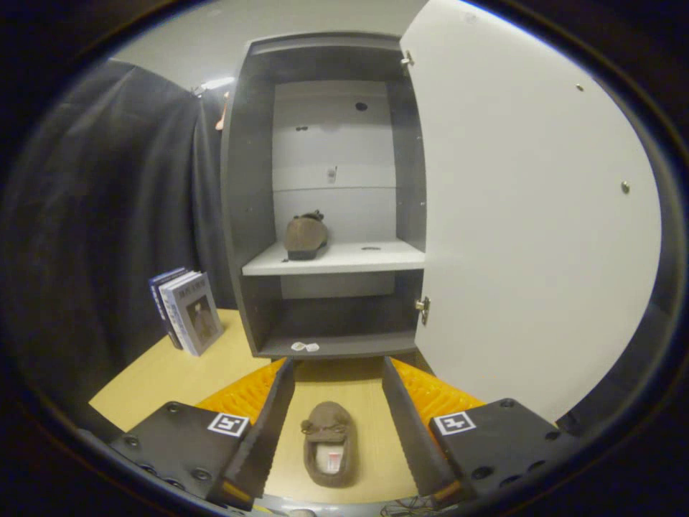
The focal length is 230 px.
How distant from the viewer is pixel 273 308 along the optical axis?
56.0 cm

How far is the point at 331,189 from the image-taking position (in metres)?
0.625

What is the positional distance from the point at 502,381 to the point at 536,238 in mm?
183

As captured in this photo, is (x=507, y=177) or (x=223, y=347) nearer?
(x=507, y=177)

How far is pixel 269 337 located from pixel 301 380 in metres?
0.143

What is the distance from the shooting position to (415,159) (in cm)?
44.6

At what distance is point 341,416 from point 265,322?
0.279 m

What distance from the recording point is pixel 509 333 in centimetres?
19.1

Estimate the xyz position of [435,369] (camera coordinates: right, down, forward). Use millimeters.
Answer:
(161, 223, 350)

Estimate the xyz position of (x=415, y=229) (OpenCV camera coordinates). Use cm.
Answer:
(15.9, -7.5, 50.5)

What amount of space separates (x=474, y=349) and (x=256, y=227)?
463 mm

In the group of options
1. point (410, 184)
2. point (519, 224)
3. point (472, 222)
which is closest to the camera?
point (519, 224)

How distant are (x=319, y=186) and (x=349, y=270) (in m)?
0.349

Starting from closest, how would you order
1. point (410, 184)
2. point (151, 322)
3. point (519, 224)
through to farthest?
point (519, 224) → point (410, 184) → point (151, 322)

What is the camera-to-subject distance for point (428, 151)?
1.118ft

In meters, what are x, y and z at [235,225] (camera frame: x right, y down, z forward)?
(-0.181, -0.064, 0.359)

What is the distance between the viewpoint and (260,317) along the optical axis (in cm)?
45.7

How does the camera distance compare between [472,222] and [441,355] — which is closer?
[472,222]

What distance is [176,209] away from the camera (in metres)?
0.810

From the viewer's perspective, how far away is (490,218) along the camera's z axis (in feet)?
0.734

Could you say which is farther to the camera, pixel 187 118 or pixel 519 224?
pixel 187 118

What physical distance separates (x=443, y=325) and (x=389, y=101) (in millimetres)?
702

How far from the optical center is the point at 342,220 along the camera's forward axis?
65.0cm
